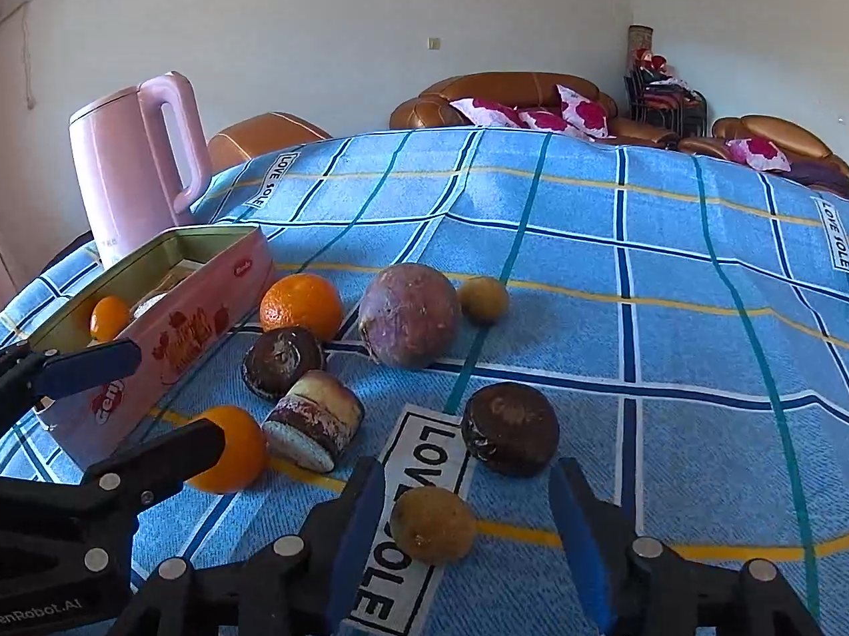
Question: Pushing the pink electric kettle in a straight line until it touches the round brown fruit at (x=409, y=309): which way does the pink electric kettle travel in the camera's view, left or right?
Options: right | left
Answer: right

Question: If the arm must stay on the far side of the small brownish-yellow fruit at (x=434, y=529) from the pink electric kettle, which side of the small brownish-yellow fruit at (x=434, y=529) should it be on, right or left?
Options: right | left
Answer: right

Question: Suppose a cable pulls the small brownish-yellow fruit at (x=434, y=529) and the pink electric kettle toward the lens at the same speed. Does the pink electric kettle arrive first?
Options: no | yes
Answer: no

Question: Someone ordered these by distance from the lens, farthest first: the pink electric kettle, then the round brown fruit at (x=409, y=309). Is that correct or wrong?
Options: correct | wrong
Answer: correct

Question: Suppose a radar at the camera lens pinged once. Would the echo off the small brownish-yellow fruit at (x=434, y=529) arrive after the echo off the round brown fruit at (x=409, y=309)?
Options: no | yes
Answer: no

